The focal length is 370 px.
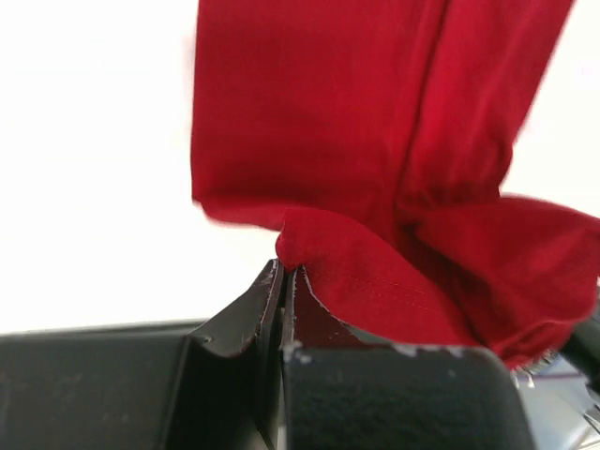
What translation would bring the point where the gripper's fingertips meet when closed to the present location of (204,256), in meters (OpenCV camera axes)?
(-0.060, 0.002, 0.109)

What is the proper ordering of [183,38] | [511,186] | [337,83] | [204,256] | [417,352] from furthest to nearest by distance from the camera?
[511,186] > [204,256] > [337,83] > [183,38] > [417,352]

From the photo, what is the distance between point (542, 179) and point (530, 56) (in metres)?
0.118

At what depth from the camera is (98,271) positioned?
239mm

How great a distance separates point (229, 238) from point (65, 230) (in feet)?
0.327

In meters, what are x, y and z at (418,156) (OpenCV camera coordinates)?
(0.085, -0.052, 0.260)

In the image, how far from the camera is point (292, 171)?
9.32 inches

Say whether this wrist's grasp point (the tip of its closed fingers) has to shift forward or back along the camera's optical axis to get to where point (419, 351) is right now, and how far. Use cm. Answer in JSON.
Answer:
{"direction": "back", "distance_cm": 11.7}

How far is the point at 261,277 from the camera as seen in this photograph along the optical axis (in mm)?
122

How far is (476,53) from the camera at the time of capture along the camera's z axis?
24.0 centimetres

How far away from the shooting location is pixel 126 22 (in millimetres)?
179

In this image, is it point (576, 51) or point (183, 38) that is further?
point (576, 51)

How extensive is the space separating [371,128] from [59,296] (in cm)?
23.2

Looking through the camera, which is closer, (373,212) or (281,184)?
(281,184)

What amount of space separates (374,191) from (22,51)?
21.4 cm

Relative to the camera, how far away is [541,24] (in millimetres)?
247

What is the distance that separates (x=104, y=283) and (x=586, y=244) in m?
0.305

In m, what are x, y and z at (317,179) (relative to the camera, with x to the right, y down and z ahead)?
(0.013, -0.033, 0.244)

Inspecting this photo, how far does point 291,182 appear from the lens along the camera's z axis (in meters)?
0.241

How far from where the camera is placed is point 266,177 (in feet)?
0.771

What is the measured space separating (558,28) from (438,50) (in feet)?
0.321

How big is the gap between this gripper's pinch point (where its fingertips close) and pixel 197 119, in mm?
112

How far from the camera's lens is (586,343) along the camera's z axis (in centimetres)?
42.9

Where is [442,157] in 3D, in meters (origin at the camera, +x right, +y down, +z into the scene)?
(0.104, -0.052, 0.266)

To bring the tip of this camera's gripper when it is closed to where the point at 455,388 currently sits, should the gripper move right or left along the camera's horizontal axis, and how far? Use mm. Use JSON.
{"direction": "right", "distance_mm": 18}

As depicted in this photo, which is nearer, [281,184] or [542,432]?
[281,184]

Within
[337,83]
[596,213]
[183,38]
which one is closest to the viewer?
[183,38]
